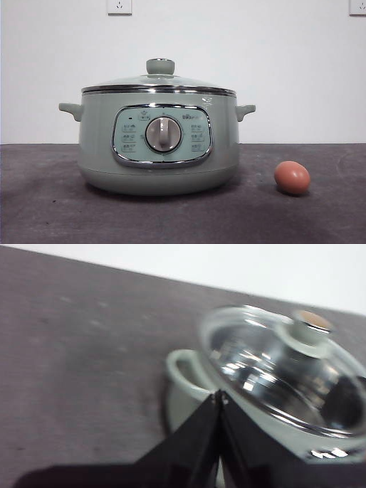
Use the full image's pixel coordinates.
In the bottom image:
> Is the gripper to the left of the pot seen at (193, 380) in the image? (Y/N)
N.
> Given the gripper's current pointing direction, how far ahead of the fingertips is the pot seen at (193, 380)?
18.5 centimeters.
